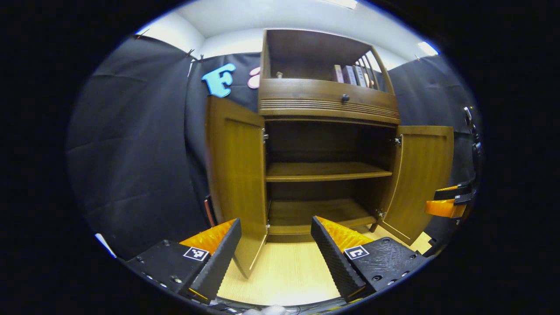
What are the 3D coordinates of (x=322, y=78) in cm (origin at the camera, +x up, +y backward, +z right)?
(59.3, -72.8, 28.0)

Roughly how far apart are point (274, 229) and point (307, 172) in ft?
1.011

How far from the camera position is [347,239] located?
0.087 metres

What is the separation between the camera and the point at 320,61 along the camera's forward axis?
0.655 m

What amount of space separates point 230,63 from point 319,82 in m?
0.842

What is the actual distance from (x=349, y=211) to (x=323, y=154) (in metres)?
0.400

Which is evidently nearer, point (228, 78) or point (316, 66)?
point (316, 66)

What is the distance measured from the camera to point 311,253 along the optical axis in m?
0.461

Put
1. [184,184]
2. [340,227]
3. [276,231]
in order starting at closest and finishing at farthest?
[340,227] < [276,231] < [184,184]

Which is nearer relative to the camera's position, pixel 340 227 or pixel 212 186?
pixel 340 227

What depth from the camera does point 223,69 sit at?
789mm

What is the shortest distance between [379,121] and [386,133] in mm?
143

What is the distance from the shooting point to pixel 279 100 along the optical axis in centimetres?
40.6

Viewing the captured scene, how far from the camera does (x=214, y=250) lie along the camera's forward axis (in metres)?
0.076

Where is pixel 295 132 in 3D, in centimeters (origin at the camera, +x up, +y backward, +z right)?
(17.2, -75.7, 9.4)

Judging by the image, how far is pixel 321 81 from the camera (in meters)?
0.396

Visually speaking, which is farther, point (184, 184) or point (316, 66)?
point (184, 184)

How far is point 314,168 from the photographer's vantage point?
1.887ft

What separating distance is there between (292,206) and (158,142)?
89.9cm

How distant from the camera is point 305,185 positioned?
80.1cm

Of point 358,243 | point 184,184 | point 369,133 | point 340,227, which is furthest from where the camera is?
point 184,184

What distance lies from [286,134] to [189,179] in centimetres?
75.1

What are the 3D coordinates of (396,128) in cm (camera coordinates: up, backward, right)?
(14.6, -40.8, 48.3)
